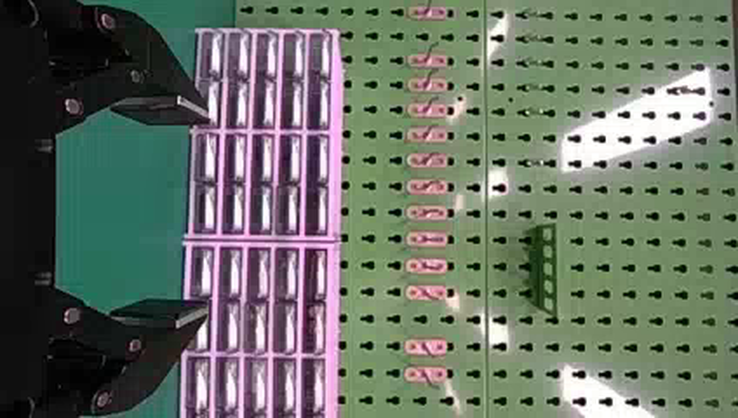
What's the length of the vector from point (248, 80) to the green rack seen at (547, 269)?
~0.605 meters
Between point (563, 272) and point (662, 215), what's the distance?
~0.263 meters
What is the direct line distance between point (484, 21) and point (486, 223)?
~0.400 meters
In this image, is the green rack seen at (547, 269) over 0.3 meters away from the camera?
Yes
